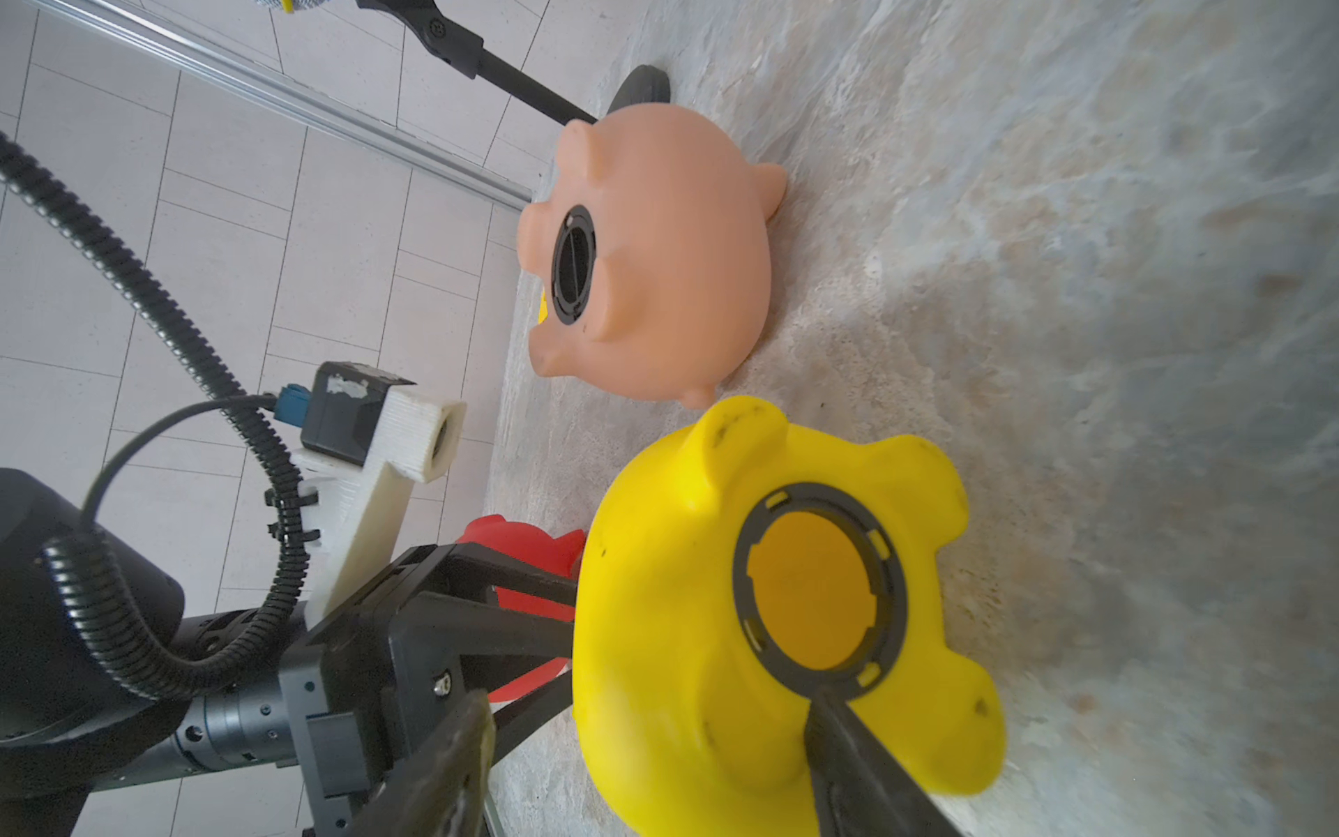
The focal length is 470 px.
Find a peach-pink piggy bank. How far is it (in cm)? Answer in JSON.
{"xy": [644, 245], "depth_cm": 17.2}
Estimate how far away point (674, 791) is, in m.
0.093
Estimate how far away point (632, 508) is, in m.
0.111
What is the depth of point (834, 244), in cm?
20.1
